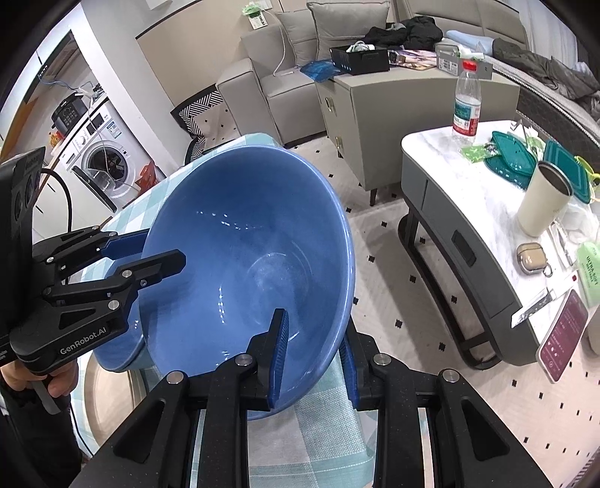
larger camera distance the spot at pixel x=359, y=137 or the spot at pixel x=243, y=102:
The spot at pixel x=243, y=102
the spot at pixel x=328, y=398 vs the spot at pixel x=207, y=101 farther:
The spot at pixel x=207, y=101
nearer the camera, the spot at pixel x=363, y=197 or the spot at pixel x=298, y=292:
The spot at pixel x=298, y=292
the spot at pixel x=467, y=166 distance from lens:
15.2 in
real distance the spot at pixel x=467, y=166 to the spot at pixel x=359, y=137:
11.6 in
distance the spot at pixel x=328, y=398 to the spot at pixel x=298, y=292:
4.4 in
